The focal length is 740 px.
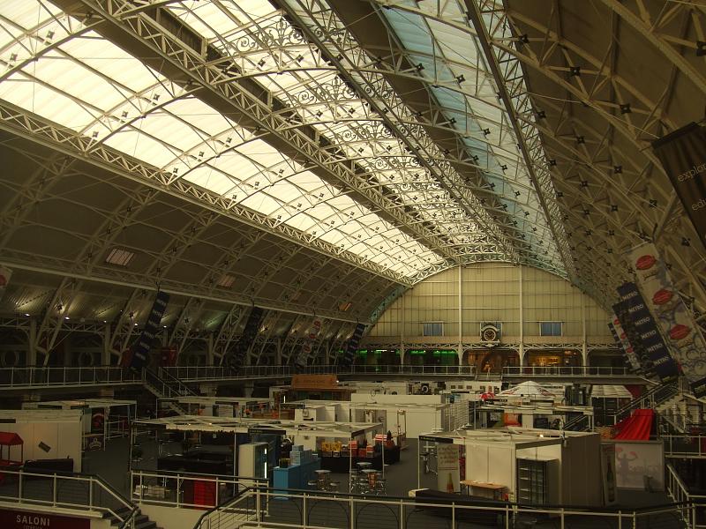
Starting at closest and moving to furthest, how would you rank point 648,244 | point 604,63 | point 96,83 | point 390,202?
1. point 604,63
2. point 648,244
3. point 96,83
4. point 390,202

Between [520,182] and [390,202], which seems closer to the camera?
[520,182]

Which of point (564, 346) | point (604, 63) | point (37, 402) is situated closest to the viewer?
point (604, 63)

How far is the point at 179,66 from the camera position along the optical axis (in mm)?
24859

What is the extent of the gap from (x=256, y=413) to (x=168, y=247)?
11540mm

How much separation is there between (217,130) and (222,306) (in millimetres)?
20286

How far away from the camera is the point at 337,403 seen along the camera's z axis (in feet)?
115

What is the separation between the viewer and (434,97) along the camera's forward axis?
2948 centimetres

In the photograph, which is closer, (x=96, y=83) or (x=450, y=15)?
(x=450, y=15)

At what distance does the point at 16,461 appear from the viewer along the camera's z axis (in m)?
24.3

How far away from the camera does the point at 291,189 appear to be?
4406cm

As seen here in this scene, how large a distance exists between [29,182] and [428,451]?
19790mm

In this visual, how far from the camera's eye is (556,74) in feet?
54.6

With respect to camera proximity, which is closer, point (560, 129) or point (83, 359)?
point (560, 129)

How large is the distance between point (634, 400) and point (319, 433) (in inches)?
1066

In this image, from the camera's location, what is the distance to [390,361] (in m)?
77.0

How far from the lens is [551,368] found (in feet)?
224

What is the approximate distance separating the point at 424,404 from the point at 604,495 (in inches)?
653

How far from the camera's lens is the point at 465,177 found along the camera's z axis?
125ft

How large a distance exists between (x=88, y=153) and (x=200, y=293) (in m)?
18.0

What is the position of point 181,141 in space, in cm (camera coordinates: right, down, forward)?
(-790, -567, 3412)

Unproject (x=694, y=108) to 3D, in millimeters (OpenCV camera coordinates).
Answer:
(6307, -2880, 13703)

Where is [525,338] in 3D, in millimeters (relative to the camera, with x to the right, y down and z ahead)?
(16487, 7042, 70812)
